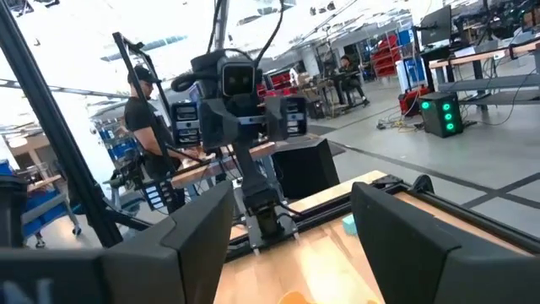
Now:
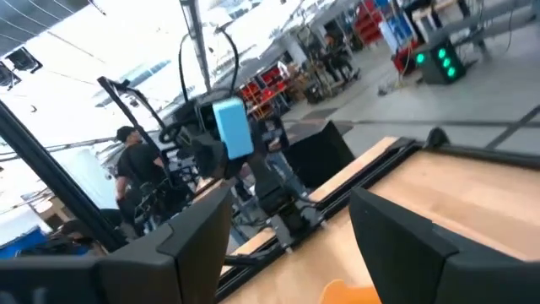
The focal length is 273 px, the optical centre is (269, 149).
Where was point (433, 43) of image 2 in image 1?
[441, 94]
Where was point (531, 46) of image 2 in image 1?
[527, 123]
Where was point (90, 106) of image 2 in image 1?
[95, 57]
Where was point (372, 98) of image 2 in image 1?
[370, 129]
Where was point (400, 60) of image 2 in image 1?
[406, 101]
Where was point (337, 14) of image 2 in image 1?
[359, 40]
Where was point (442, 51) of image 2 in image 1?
[447, 104]
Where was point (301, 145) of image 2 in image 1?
[291, 155]
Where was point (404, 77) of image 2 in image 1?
[406, 118]
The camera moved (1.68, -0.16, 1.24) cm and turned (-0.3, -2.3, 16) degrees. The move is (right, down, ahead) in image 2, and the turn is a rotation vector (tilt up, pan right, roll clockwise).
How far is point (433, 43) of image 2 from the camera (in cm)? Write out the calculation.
Match in image 1: (441, 94)
Lens distortion: small
With the camera's turn undone = (441, 94) rotated by (0.3, 2.3, -16) degrees = (434, 43)
Shift in x = 434 - 433 = 1 px, too small to triangulate
Estimated depth ≈ 323.0 cm
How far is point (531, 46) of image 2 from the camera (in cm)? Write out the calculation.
Match in image 1: (527, 123)
Lens distortion: small
With the camera's turn undone = (527, 123) rotated by (0.3, 2.3, -16) degrees = (530, 46)
Shift in x = 530 - 531 = -1 px, too small to triangulate
Estimated depth ≈ 277.7 cm
